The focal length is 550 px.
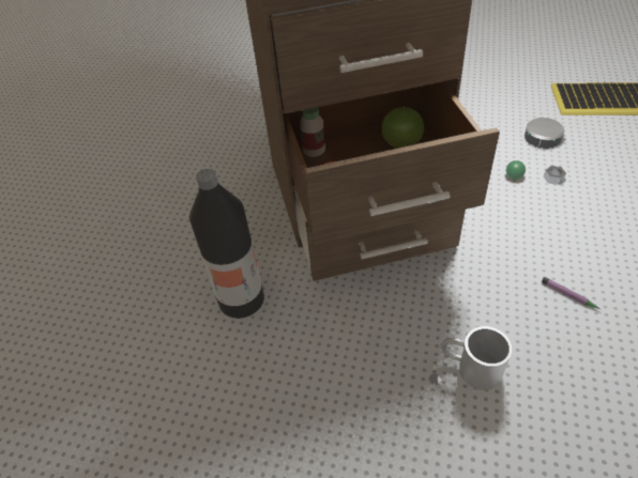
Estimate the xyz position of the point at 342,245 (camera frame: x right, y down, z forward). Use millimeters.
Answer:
(42, 12, 994)

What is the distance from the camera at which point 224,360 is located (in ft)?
3.122

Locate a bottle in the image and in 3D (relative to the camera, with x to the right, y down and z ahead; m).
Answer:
[226, 247], at (-0.147, 0.014, 0.867)

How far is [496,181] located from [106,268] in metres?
0.855

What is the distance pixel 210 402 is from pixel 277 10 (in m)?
0.618

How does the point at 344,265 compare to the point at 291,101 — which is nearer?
the point at 291,101

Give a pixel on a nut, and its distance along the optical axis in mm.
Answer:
[555, 174], 1213 mm

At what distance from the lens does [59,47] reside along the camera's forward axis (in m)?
1.783

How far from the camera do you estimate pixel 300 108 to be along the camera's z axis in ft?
2.844

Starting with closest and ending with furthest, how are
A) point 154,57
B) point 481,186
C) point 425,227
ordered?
1. point 481,186
2. point 425,227
3. point 154,57

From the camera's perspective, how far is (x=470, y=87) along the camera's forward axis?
4.822ft

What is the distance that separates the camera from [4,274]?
3.682 feet

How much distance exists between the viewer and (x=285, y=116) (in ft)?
3.046

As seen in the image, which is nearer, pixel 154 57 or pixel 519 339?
pixel 519 339

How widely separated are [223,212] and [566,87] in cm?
104.0

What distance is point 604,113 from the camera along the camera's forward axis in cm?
134.3

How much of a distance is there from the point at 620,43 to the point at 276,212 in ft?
3.767

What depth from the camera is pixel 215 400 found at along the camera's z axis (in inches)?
35.53

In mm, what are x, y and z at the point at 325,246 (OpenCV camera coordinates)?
(13, 13, 985)

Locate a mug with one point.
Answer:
(484, 351)
